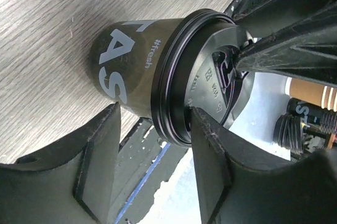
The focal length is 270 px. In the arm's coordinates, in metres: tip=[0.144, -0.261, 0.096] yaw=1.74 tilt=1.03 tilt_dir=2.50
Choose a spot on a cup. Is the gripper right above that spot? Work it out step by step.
Cup: at (122, 73)
Spot straight below the gripper: (154, 109)
Gap right in the image ~ 0.007 m (measured in the arm's xy plane; from this camera angle, the point appears left of the landing spot)
Gap up in the image ~ 0.015 m
Image right, in the arm's axes = (cos(yaw), sin(yaw)) = (cos(1.74), sin(1.74)) = (-0.168, 0.986)
Image up, in the arm's axes = (-sin(yaw), cos(yaw)) = (-0.986, -0.168)
Move = gap right * image right + gap up * image up = 0.007 * (-0.168, 0.986) + 0.015 * (-0.986, -0.168) = (-0.016, 0.004) m
Target = tip + move = (0.144, -0.261) + (-0.016, 0.004) = (0.128, -0.257) m
Distance to move = sqrt((-0.016)**2 + 0.004**2) = 0.016 m
Lined up (within 0.02 m)? 0.016 < 0.02, so yes
